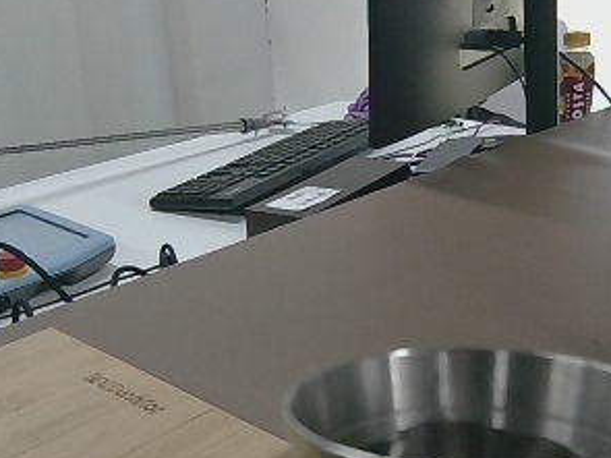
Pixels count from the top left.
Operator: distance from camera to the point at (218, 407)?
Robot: The camera is 22.8 in from the point at (218, 407).
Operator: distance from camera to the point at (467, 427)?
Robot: The camera is 5.2 in from the point at (467, 427).
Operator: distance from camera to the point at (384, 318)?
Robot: The camera is 26.6 in from the point at (384, 318).
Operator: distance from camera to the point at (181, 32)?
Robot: The camera is 105.7 in from the point at (181, 32).
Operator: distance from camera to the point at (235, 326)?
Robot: The camera is 27.0 in from the point at (235, 326).
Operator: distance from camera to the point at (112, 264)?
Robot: The camera is 43.6 in from the point at (112, 264).
